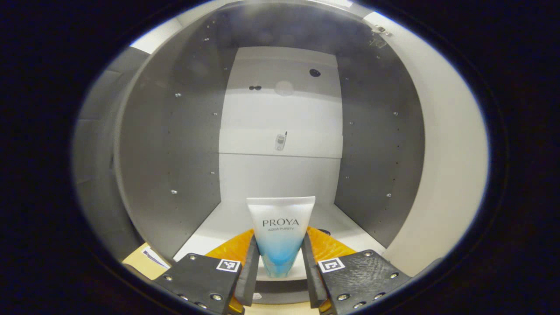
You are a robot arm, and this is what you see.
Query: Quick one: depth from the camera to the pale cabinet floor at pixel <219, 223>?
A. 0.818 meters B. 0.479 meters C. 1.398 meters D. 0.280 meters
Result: D
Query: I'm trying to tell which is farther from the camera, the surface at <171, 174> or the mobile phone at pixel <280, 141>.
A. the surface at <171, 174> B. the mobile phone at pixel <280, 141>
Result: B
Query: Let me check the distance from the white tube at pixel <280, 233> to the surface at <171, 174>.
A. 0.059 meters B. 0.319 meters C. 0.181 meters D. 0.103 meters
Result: C
